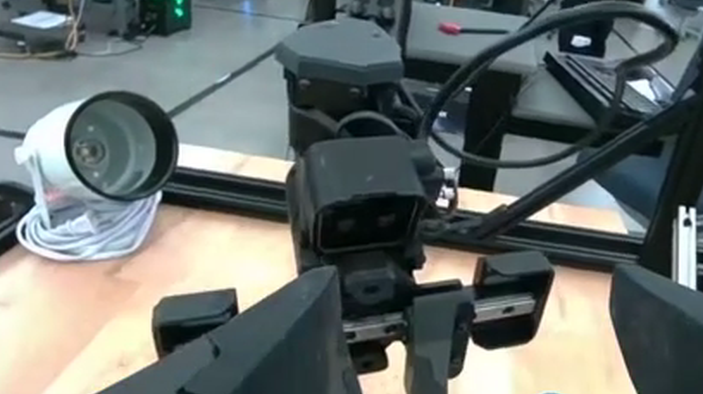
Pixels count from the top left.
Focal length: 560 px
When you look at this photo, can you tell me which of the two, the spot at [49, 307] or the spot at [197, 36], is positioned farther away from the camera that took it?
The spot at [197, 36].
The spot at [302, 54] — depth? No need to be exact.
0.3 meters.
Where along the depth axis is the spot at [100, 85], counting from the camera? No need to be exact.
3.6 meters.
Determine whether the spot at [150, 93] is located at a distance greater than 5 meters from the camera. (yes/no)
No.
Give me the range from the camera to the spot at [40, 18]. No need to be exact.
4.2 meters.
